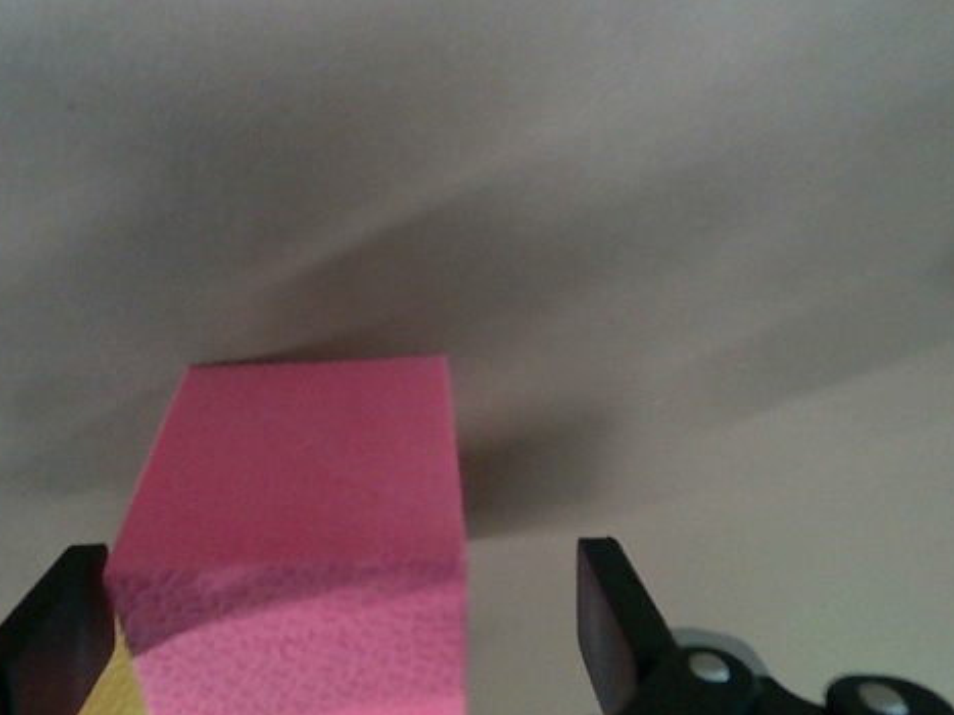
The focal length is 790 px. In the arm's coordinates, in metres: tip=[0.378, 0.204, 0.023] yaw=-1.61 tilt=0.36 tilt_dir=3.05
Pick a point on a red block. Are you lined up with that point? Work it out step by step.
Red block: at (303, 507)
Spot straight below the gripper: (347, 550)
Offset right in the picture ≈ -0.006 m
Offset up in the picture ≈ 0.027 m
Picture right, in the arm's axes = (cos(yaw), sin(yaw)) = (cos(-1.61), sin(-1.61)) = (-0.039, -0.999)
Picture up, in the arm's axes = (-sin(yaw), cos(yaw)) = (0.999, -0.039)
Move = offset right × picture right + offset up × picture up = -0.006 × (-0.039, -0.999) + 0.027 × (0.999, -0.039) = (0.027, 0.005) m
Target = tip + move = (0.378, 0.204) + (0.027, 0.005) = (0.405, 0.209) m
Distance to move = √(0.027² + 0.005²) = 0.027 m
Lined up (within 0.02 m)? 0.027 ≥ 0.02, so no
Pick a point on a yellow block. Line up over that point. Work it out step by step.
Yellow block: at (119, 699)
Spot straight below the gripper: (347, 550)
Offset right in the picture ≈ -0.055 m
Offset up in the picture ≈ -0.047 m
Picture right, in the arm's axes = (cos(yaw), sin(yaw)) = (cos(-1.61), sin(-1.61)) = (-0.039, -0.999)
Picture up, in the arm's axes = (-sin(yaw), cos(yaw)) = (0.999, -0.039)
Move = offset right × picture right + offset up × picture up = -0.055 × (-0.039, -0.999) + (-0.047) × (0.999, -0.039) = (-0.045, 0.057) m
Target = tip + move = (0.378, 0.204) + (-0.045, 0.057) = (0.333, 0.261) m
Distance to move = √((-0.045)² + 0.057²) = 0.073 m
Lined up to begin with (within 0.02 m)? 0.073 ≥ 0.02, so no
